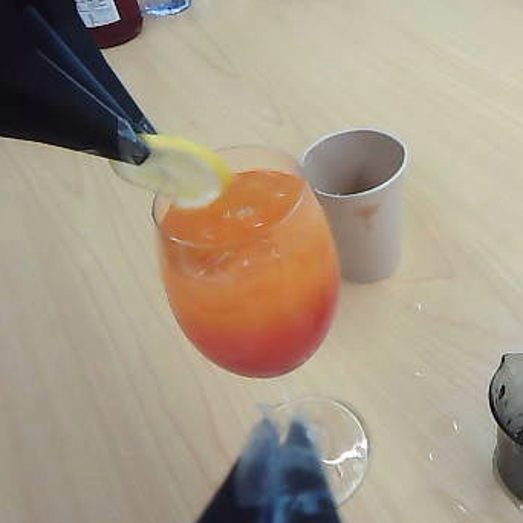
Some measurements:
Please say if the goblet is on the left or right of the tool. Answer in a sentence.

I'm going with left.

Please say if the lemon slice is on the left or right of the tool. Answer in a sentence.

I'm going with left.

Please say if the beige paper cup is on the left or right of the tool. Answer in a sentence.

I'm going with right.

